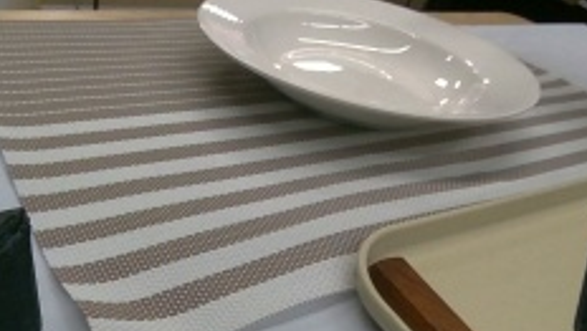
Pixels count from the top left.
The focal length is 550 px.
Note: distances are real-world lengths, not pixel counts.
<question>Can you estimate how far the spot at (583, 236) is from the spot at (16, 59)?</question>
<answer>31.4cm.</answer>
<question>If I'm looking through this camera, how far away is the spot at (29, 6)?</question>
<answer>147.5cm.</answer>
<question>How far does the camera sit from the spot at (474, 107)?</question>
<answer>32.7cm.</answer>
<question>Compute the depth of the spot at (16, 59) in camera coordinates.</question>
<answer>31.1cm.</answer>
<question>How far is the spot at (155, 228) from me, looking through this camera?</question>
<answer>20.6cm.</answer>
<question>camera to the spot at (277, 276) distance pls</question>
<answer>19.7cm.</answer>
